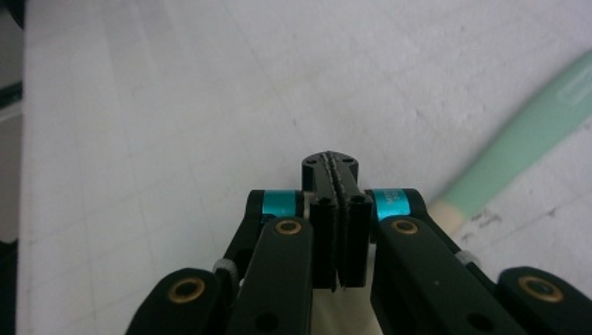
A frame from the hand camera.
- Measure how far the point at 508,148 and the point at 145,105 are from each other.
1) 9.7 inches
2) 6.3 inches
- 2
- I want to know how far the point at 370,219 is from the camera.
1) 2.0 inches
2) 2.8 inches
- 2
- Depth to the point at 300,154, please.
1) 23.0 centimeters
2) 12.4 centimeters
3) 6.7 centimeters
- 2
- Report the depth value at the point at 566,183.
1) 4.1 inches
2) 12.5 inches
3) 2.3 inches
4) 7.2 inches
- 1
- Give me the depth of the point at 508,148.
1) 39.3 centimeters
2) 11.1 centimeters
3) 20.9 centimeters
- 2
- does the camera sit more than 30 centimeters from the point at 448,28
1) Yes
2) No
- 2
